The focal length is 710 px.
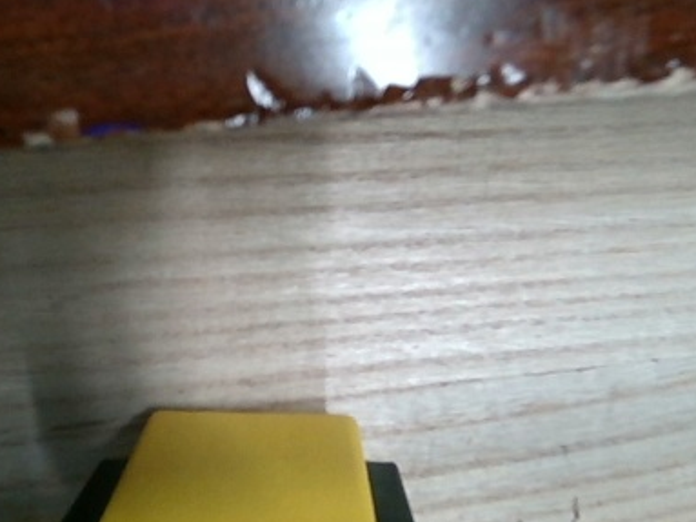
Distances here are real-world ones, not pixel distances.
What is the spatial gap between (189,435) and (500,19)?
107 millimetres

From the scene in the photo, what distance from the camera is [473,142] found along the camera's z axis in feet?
0.561

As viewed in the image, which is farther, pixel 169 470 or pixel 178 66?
pixel 169 470

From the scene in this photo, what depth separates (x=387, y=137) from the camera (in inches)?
6.52

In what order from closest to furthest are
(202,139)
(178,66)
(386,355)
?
1. (178,66)
2. (202,139)
3. (386,355)

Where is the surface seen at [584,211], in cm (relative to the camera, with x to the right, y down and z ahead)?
(5.9, -1.3, 18.2)

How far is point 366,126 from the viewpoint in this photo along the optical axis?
0.164m

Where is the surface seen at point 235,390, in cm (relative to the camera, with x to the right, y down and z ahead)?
(-2.7, 3.1, 16.8)

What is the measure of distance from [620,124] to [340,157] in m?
0.072

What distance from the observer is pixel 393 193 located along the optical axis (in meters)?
0.168

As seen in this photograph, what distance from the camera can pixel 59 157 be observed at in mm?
148

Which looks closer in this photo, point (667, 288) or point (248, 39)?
point (248, 39)

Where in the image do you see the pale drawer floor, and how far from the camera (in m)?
(529, 335), 0.185 m

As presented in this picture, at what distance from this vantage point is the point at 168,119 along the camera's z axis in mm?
74

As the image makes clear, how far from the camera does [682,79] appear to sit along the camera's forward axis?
0.087m

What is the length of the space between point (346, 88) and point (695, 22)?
0.143 ft

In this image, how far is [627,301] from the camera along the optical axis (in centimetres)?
19.0

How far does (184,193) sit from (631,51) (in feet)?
0.331
